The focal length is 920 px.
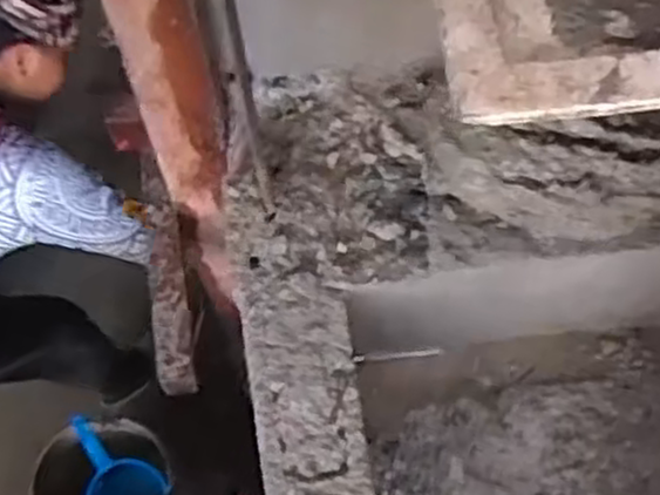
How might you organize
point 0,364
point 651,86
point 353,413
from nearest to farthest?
point 651,86
point 353,413
point 0,364

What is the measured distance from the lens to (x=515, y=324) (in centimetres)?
101.9

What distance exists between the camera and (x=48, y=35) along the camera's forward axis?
1.361 meters

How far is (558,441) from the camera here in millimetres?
984

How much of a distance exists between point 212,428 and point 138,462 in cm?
18.1

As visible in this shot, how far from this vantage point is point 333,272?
864 millimetres

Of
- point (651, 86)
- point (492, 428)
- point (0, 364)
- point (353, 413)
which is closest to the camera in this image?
point (651, 86)

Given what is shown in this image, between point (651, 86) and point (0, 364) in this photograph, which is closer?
point (651, 86)

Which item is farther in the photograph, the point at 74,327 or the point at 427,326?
the point at 74,327

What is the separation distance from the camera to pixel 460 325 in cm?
100.7

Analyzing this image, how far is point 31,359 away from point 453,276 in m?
1.387

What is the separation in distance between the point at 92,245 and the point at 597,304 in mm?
828

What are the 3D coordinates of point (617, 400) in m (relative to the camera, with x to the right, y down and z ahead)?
(0.310, 0.165, 0.996)

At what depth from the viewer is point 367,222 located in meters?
0.877

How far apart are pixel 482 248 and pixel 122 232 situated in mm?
770

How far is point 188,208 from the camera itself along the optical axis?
42.48 inches

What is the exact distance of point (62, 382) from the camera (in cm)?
204.2

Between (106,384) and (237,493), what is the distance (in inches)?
15.56

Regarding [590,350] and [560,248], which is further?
[590,350]

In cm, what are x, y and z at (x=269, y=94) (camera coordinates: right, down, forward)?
(-6.2, -15.7, 93.8)

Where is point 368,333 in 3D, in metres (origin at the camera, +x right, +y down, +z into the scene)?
(0.044, 0.098, 1.048)

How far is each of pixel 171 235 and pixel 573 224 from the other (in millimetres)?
473

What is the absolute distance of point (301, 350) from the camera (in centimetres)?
82.0
